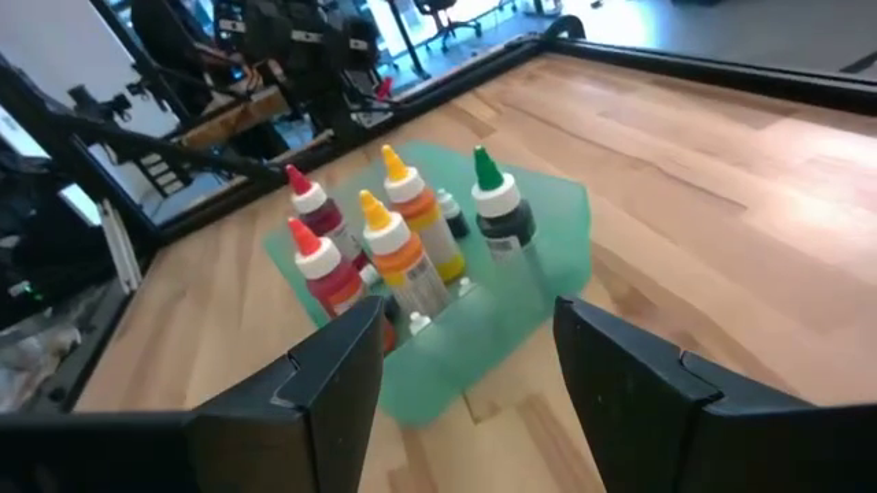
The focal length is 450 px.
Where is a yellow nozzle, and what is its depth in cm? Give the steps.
Location: (376, 212)
Endpoints: (369, 192), (380, 227)
Size in the image = √((380 - 369)² + (227 - 192)²) = 37 px
True size ≈ 2.3 cm
Distance = focal length × true size / size in the image = 450 × 2.3 / 37 = 28.0 cm
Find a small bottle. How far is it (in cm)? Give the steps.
Location: (400, 259)
Endpoints: (376, 265), (420, 242)
Size in the image = √((420 - 376)² + (265 - 242)²) = 50 px
True size ≈ 3.1 cm
Distance = focal length × true size / size in the image = 450 × 3.1 / 50 = 27.9 cm
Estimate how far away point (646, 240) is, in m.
0.32
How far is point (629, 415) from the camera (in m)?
0.08
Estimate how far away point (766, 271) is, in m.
0.26
